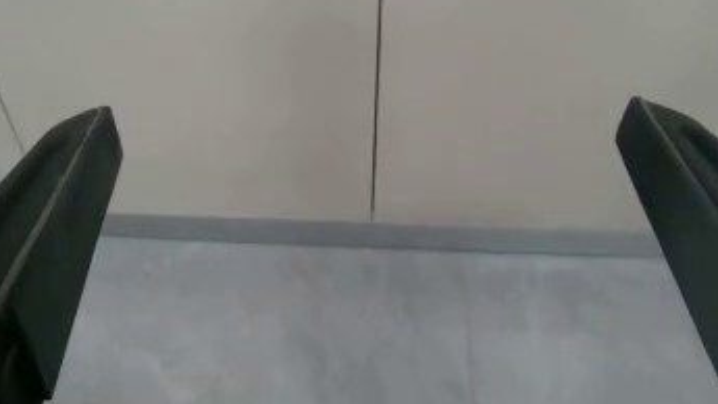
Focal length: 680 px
Q: Determine the distance from point (359, 80) to point (623, 357). Measure in cm. Return JSON.
A: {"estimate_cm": 46.7}
Q: Calculate the distance from point (415, 198) to point (194, 123). Measure in cm. Return JSON.
A: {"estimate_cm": 26.3}
Q: Out of point (194, 123) and point (623, 357), which is closer in? Return JSON.
A: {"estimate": "point (194, 123)"}
